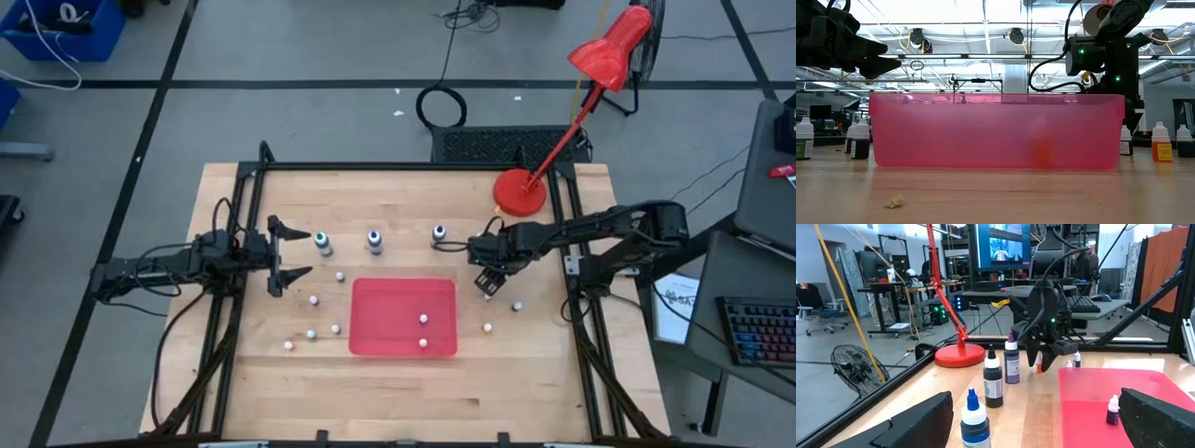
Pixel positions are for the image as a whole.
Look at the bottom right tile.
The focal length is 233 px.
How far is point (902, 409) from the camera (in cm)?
44.7
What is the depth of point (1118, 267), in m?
4.161
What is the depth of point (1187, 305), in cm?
65.5
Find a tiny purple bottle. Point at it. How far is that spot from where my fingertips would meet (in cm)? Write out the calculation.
Where the fingertips would meet: at (1034, 395), depth ≈ 11.0 cm
Tiny purple bottle: at (1113, 410), depth ≈ 38.3 cm
Ahead = object depth - fingertip depth = 38.3 - 11.0 = 27.3 cm
Right of the fingertips ≈ 15.6 cm
Down from the fingertips ≈ 7.4 cm
Total distance = sqrt(ahead^2 + right^2 + down^2) = sqrt(27.3^2 + 15.6^2 + 7.4^2) = 32.3 cm
